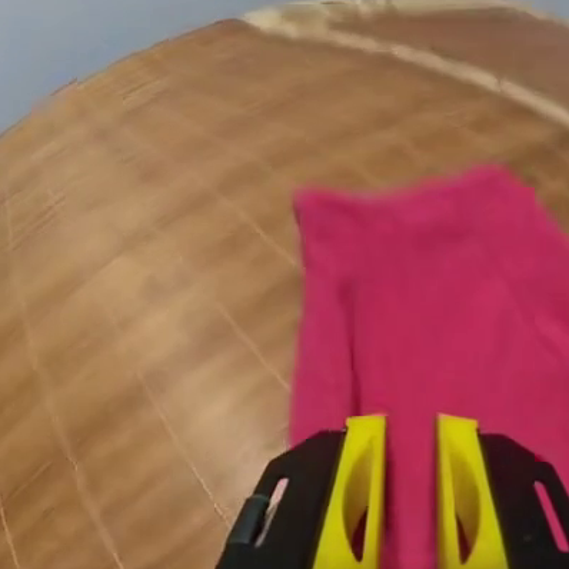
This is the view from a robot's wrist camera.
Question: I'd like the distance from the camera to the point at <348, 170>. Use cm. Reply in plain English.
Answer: From where the picture was taken, the point at <348, 170> is about 49.5 cm away.

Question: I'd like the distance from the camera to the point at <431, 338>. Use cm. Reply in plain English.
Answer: From where the picture was taken, the point at <431, 338> is about 29.4 cm away.

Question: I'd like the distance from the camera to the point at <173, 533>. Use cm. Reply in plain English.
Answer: From where the picture was taken, the point at <173, 533> is about 24.5 cm away.

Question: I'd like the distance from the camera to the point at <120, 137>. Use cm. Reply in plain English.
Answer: From where the picture was taken, the point at <120, 137> is about 76.5 cm away.

